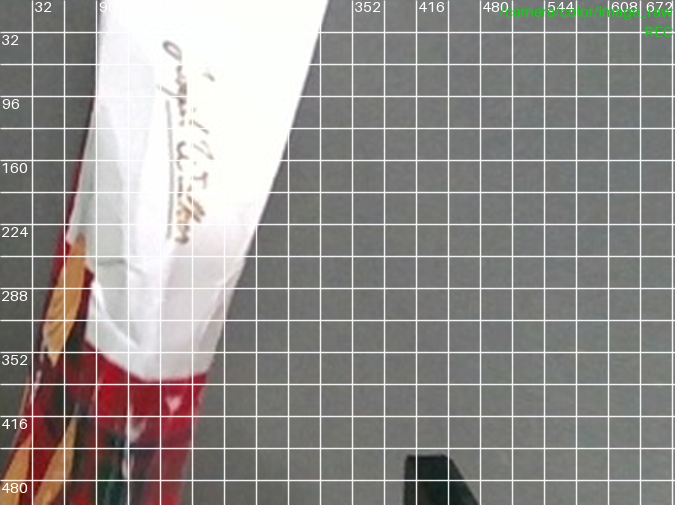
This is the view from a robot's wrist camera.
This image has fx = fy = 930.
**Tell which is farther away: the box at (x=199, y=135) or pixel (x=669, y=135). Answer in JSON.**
{"estimate": "pixel (x=669, y=135)"}

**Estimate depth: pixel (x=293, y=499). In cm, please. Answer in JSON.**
{"estimate_cm": 26.7}

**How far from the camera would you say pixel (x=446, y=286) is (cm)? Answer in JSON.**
{"estimate_cm": 26.4}

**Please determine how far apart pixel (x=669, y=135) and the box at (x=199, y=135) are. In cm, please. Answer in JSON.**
{"estimate_cm": 17.0}

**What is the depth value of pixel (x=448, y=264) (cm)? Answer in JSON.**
{"estimate_cm": 26.4}

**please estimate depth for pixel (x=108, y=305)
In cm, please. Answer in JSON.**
{"estimate_cm": 14.6}

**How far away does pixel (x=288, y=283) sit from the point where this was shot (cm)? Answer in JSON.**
{"estimate_cm": 25.7}

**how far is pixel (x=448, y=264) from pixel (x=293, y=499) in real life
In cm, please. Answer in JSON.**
{"estimate_cm": 7.8}

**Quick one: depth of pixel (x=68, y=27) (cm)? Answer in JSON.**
{"estimate_cm": 23.6}

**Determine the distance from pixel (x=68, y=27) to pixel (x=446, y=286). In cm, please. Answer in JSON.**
{"estimate_cm": 12.5}

